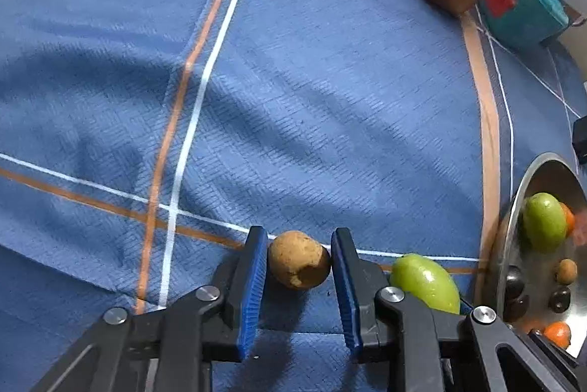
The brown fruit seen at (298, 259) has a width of 1 in.
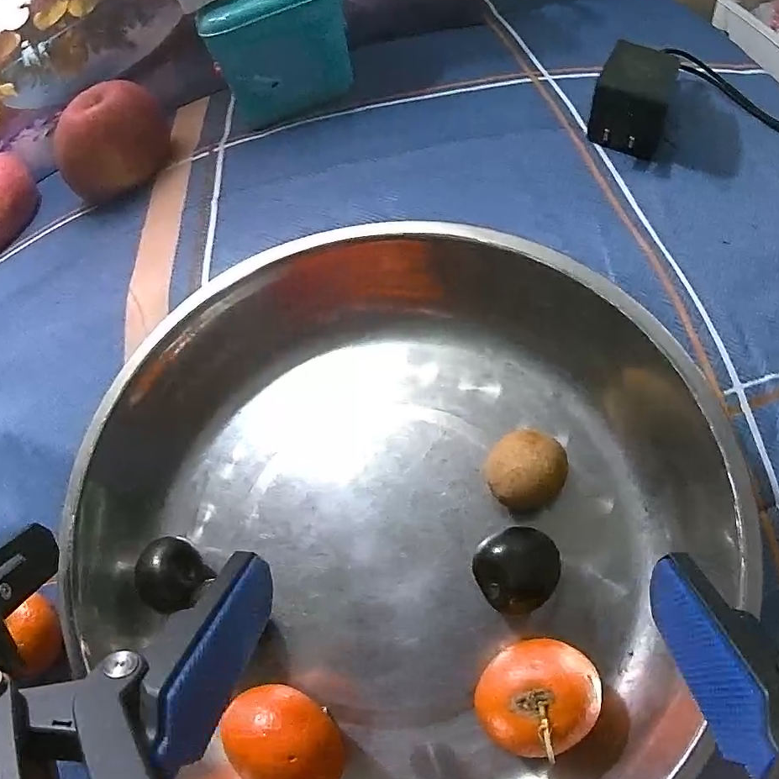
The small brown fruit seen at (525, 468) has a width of 1 in.
